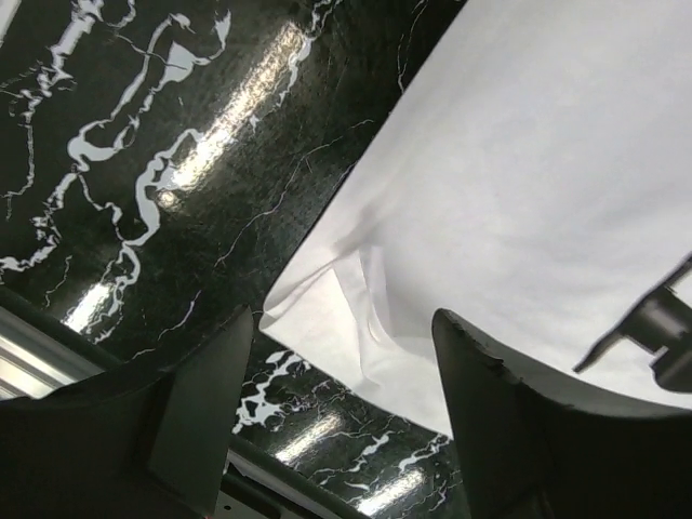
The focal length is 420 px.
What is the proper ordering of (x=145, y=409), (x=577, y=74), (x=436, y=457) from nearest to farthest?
(x=145, y=409) → (x=577, y=74) → (x=436, y=457)

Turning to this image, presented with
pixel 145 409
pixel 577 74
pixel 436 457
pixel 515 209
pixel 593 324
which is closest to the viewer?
pixel 145 409

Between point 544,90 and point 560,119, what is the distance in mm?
18

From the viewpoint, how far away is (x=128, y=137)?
0.232 metres

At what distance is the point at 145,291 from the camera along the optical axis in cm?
27.7

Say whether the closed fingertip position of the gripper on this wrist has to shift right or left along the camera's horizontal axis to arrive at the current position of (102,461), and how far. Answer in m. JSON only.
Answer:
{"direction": "left", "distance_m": 0.033}

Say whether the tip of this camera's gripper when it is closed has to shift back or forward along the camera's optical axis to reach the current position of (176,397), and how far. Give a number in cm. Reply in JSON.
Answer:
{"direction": "back", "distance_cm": 6.6}

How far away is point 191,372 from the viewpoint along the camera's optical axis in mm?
91

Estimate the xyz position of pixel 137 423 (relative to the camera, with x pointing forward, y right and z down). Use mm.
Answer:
(68, -34, 26)

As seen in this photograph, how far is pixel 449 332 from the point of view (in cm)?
13.0

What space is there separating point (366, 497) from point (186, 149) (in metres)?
0.318

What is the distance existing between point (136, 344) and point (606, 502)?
0.995 feet

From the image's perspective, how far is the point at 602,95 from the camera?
0.215m

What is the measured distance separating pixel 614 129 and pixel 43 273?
1.157 feet

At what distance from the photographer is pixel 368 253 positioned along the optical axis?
0.257 m

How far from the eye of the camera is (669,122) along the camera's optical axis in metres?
0.219

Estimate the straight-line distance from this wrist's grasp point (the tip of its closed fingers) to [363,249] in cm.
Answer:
11.0

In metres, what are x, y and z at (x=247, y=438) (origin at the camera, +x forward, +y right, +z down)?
(0.337, -0.081, 0.141)

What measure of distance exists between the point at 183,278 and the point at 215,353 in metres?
0.180

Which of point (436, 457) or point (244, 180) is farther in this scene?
point (436, 457)

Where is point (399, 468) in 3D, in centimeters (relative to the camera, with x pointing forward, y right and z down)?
(34.8, 4.3, 17.0)

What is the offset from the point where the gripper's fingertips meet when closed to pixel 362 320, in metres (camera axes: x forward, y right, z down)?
(0.125, 0.012, 0.018)

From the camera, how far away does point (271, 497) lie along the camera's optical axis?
1.221 feet

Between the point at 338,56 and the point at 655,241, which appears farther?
the point at 655,241

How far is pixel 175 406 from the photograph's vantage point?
0.271 feet

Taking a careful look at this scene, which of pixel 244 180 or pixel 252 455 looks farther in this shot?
pixel 252 455

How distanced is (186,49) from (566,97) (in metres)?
0.196
